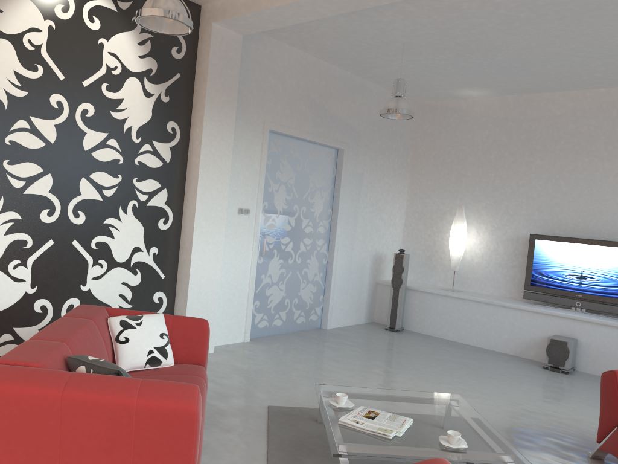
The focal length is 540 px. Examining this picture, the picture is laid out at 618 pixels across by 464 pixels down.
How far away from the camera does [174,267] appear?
5.38m

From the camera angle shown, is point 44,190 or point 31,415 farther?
point 44,190

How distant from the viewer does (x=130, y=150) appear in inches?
193

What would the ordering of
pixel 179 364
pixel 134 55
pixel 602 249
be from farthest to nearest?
pixel 602 249 > pixel 134 55 > pixel 179 364

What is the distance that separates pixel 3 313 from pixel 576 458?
4402mm

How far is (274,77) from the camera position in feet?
20.3

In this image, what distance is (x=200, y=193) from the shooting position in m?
5.30

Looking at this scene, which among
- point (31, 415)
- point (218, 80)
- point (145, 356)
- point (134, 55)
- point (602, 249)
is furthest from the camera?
point (602, 249)

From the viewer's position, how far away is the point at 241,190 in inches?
234

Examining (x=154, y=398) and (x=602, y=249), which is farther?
(x=602, y=249)

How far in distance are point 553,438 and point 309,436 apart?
6.32 ft

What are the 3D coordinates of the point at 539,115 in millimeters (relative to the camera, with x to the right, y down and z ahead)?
(3164, -1601, 7336)

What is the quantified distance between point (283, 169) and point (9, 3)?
3.34m

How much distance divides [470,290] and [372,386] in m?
3.47

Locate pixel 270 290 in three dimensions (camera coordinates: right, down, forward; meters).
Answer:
(-0.48, 0.72, 6.58)

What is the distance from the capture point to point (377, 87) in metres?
7.75

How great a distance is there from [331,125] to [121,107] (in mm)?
2996

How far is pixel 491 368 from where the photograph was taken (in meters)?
6.04

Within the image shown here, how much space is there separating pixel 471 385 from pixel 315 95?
12.7ft

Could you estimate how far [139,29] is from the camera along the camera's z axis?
4.86m

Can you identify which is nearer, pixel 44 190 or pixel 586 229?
pixel 44 190

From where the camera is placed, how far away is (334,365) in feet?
18.2

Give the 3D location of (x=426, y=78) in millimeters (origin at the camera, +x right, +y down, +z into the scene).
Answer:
(1580, -2049, 7168)
